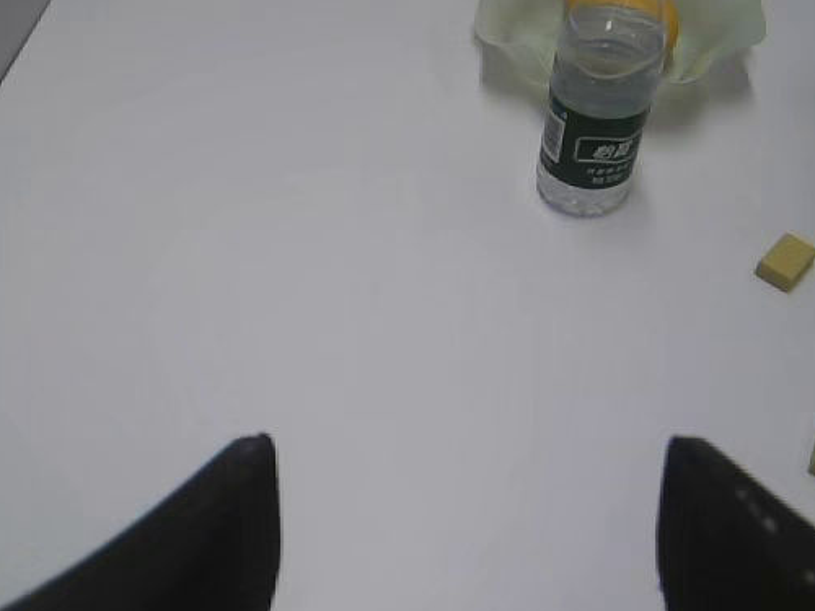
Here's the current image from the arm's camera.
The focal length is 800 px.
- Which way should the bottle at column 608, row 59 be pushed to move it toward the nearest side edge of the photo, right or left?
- Right.
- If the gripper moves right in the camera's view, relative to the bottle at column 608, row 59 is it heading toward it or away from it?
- Toward it.
